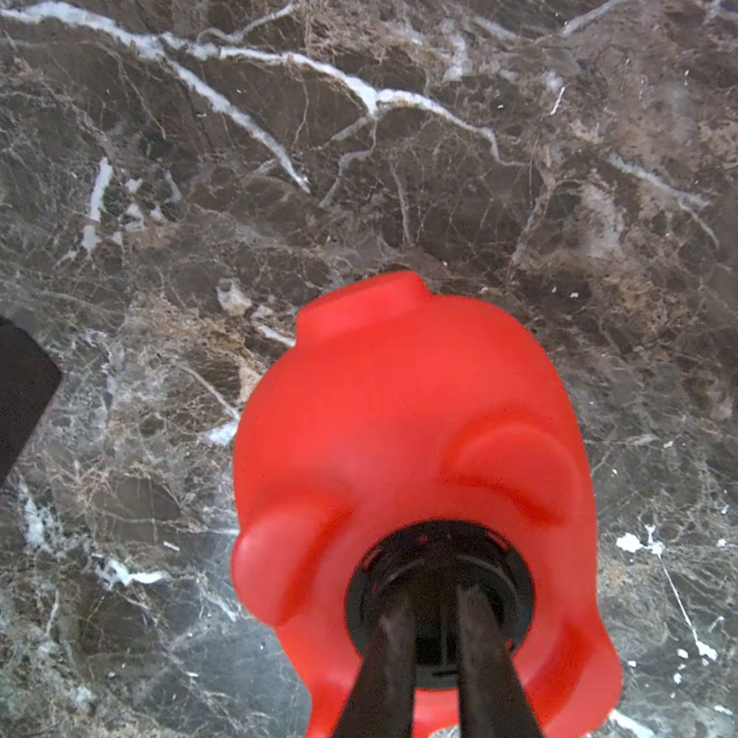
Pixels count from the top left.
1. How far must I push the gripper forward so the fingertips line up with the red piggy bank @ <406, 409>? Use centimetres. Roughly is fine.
2 cm
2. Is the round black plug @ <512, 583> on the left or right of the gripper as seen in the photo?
Right
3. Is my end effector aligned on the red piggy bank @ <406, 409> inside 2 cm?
No
